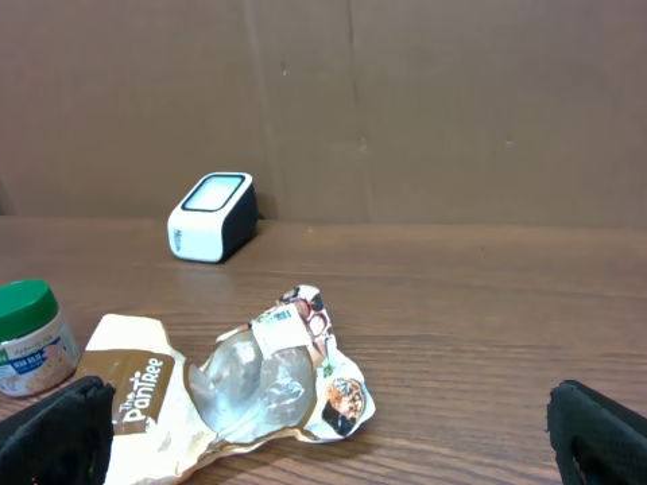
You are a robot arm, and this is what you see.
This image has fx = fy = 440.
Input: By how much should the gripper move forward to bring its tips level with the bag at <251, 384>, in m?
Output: 0.180 meters more.
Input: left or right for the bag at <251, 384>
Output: The bag at <251, 384>? left.
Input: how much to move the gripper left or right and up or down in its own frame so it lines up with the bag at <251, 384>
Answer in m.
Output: It's 0.068 meters left and 0.162 meters down.
